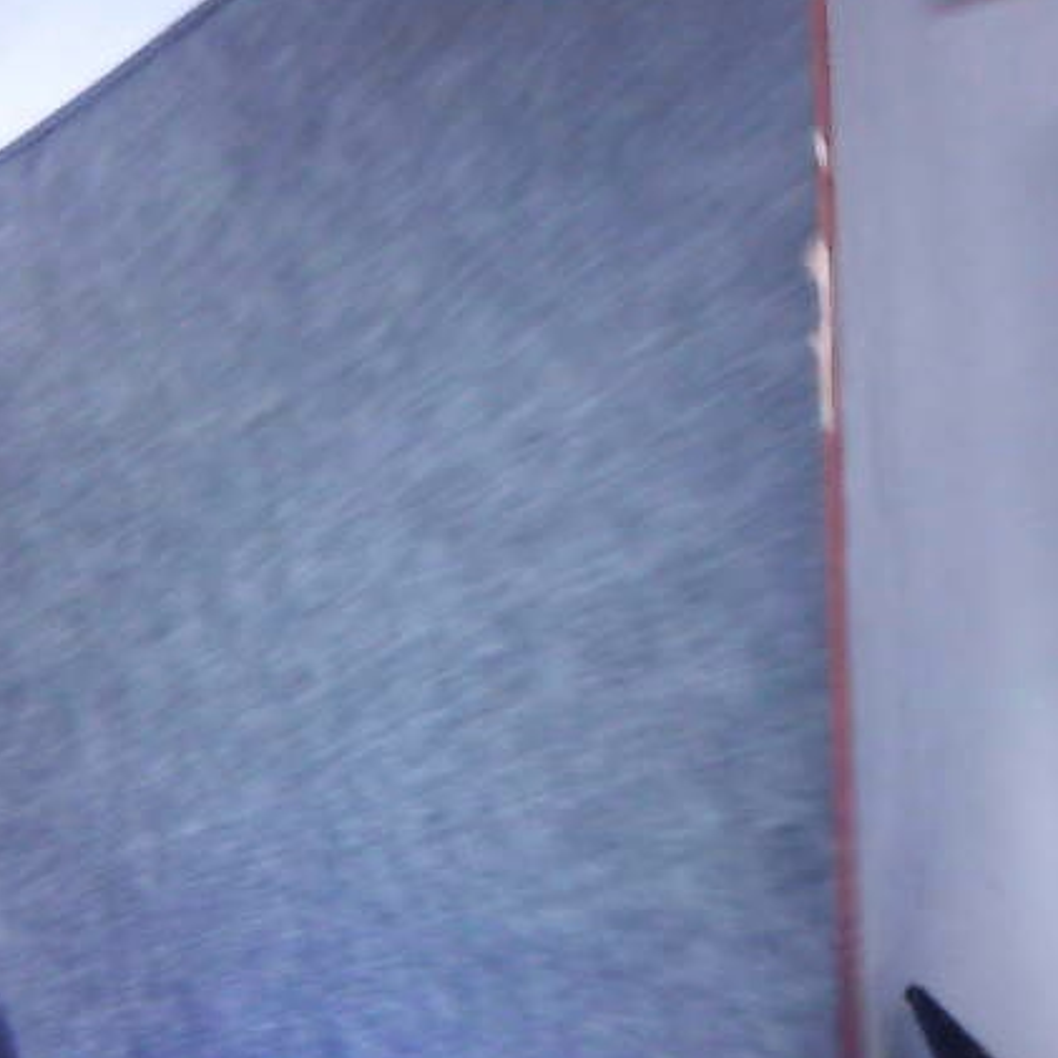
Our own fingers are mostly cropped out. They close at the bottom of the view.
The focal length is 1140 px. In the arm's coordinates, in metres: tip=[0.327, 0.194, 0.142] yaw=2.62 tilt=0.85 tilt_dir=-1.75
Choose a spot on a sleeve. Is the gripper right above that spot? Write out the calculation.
Sleeve: pixel (368, 594)
Spot straight below the gripper: (697, 939)
Error right in the picture ≈ -0.060 m
Error up in the picture ≈ 0.056 m
Picture right, in the arm's axes = (cos(yaw), sin(yaw)) = (cos(2.62), sin(2.62)) = (-0.867, 0.498)
Picture up, in the arm's axes = (-sin(yaw), cos(yaw)) = (-0.498, -0.867)
Move = error right · picture right + error up · picture up = -0.060 · (-0.867, 0.498) + 0.056 · (-0.498, -0.867) = (0.024, -0.078) m
New position = tip + move = (0.327, 0.194) + (0.024, -0.078) = (0.351, 0.116) m
Distance to move = √(0.024² + (-0.078)²) = 0.082 m
Lined up (within 0.02 m)? 0.082 ≥ 0.02, so no
